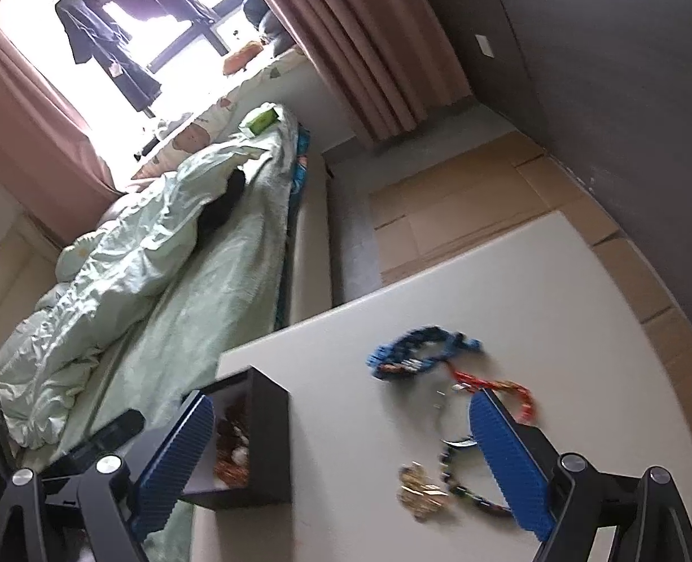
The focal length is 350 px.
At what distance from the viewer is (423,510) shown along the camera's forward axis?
0.202m

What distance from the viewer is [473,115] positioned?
1426 mm

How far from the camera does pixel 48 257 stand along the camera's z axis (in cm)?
181.8

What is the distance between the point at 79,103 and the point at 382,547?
8.371 feet

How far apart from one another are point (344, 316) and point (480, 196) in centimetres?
87.7

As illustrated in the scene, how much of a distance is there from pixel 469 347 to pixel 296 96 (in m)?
1.603

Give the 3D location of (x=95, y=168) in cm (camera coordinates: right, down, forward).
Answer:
(-138.8, -64.7, 149.4)

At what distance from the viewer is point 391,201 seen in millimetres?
1310

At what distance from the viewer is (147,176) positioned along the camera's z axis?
1730 mm

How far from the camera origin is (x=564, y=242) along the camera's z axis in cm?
27.6

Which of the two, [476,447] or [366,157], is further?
[366,157]

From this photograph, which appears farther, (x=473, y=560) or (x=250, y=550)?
(x=250, y=550)

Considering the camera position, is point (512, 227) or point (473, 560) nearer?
point (473, 560)

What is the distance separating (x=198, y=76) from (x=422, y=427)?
2.785 meters

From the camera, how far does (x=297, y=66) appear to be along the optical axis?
55.29 inches

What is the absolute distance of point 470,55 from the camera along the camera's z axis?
118.6cm

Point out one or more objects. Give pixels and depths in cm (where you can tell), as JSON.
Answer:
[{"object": "dark bead bracelet", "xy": [474, 498]}, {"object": "blue braided bracelet", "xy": [419, 351]}, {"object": "red cord bracelet", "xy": [509, 386]}, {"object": "box", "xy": [271, 444], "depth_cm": 27.4}, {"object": "gold brooch", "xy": [419, 492], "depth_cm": 21.3}]

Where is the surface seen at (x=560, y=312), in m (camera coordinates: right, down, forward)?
(0.173, 0.024, 0.241)
